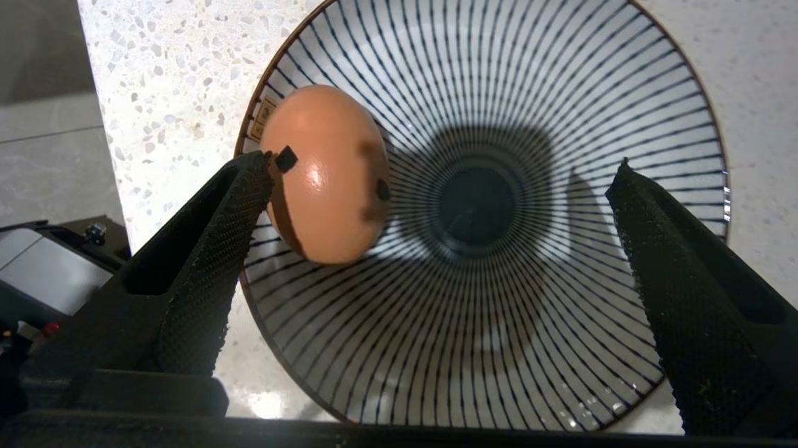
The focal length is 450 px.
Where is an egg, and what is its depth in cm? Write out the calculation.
Position in the image: (325, 172)
Opposite edges: (316, 85), (336, 264)
Apparent size = sqrt((336 - 316)^2 + (264 - 85)^2) = 180 px
True size ≈ 5.7 cm
Depth = focal length * true size / apparent size = 450 * 5.7 / 180 = 14.2 cm
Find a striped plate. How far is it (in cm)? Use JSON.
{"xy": [479, 29], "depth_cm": 16.5}
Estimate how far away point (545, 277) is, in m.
0.182
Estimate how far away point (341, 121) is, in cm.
13.6
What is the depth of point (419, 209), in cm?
17.8
